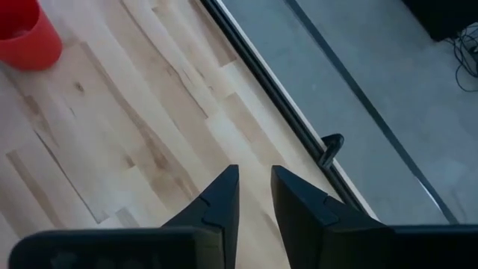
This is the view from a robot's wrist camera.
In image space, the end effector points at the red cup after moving up.
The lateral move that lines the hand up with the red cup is 11 inches left.
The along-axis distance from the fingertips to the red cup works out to 9 inches.
